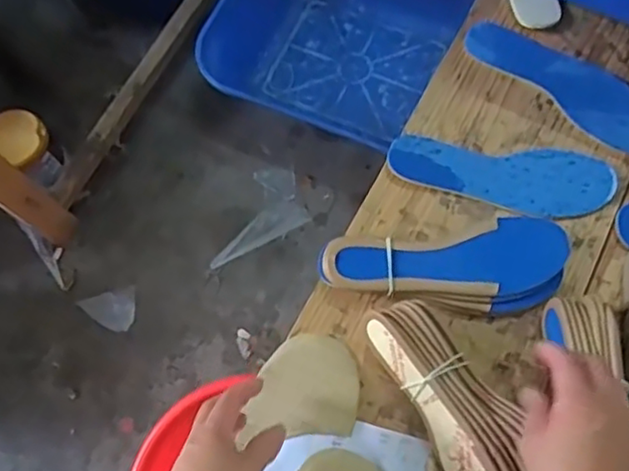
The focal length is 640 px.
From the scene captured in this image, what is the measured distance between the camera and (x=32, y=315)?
1.410m

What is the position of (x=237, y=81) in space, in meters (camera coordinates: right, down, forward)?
(-0.181, -0.361, 1.505)

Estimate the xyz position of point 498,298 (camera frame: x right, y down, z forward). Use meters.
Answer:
(0.178, 0.061, 0.605)

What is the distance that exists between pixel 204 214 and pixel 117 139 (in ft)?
0.844

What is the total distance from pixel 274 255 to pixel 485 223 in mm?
815

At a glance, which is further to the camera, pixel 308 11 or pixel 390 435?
pixel 308 11

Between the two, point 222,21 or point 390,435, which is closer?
point 390,435

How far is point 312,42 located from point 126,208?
0.615 metres

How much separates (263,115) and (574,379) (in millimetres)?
1210

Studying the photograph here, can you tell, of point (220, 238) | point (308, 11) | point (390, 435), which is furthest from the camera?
point (308, 11)

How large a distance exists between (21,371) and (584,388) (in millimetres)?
1255

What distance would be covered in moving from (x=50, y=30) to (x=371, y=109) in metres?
0.828

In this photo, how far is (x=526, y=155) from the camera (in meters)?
0.673

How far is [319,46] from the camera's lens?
159.8 cm

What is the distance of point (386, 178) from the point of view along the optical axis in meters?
0.678

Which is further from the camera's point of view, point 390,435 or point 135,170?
point 135,170

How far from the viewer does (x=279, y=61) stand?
5.221 feet

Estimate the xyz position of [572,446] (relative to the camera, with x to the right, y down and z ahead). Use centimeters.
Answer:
(16.6, 13.6, 40.0)

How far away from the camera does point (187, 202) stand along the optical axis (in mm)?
1423

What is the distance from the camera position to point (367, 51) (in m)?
1.569

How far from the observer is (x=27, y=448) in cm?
131.9

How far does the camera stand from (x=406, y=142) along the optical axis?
2.219ft

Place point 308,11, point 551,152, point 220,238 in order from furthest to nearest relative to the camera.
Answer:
1. point 308,11
2. point 220,238
3. point 551,152
